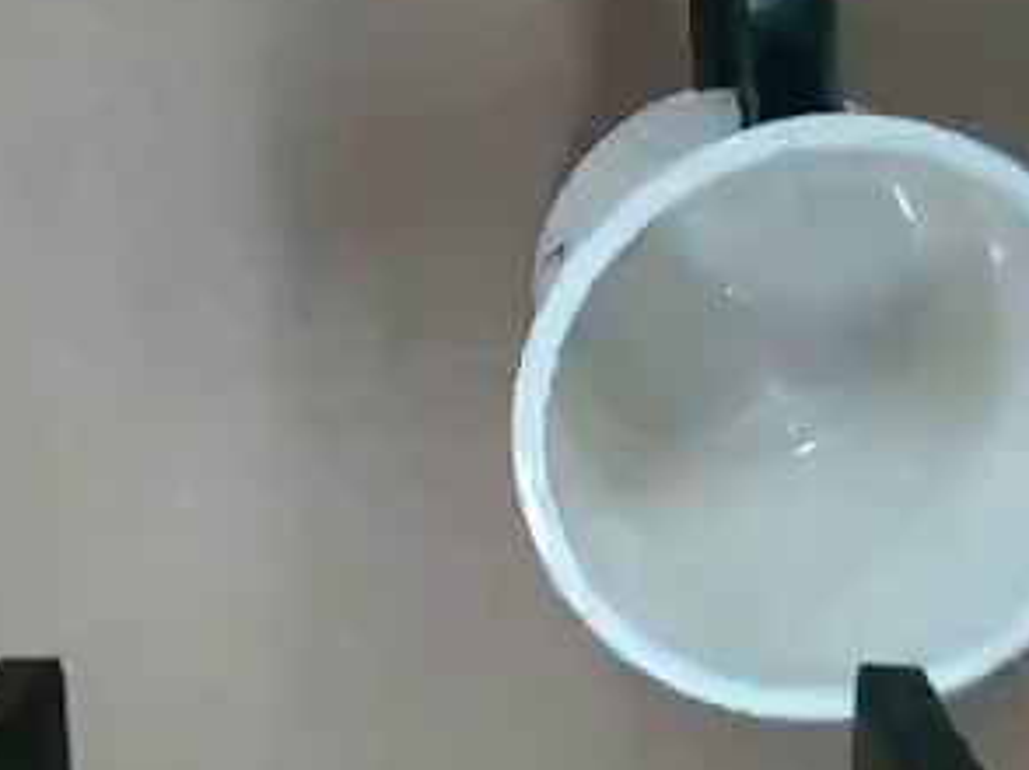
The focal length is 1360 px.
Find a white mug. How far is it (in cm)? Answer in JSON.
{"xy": [834, 386], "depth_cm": 28.2}
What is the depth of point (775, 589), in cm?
23.7
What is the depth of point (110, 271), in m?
0.276
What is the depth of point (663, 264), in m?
0.277
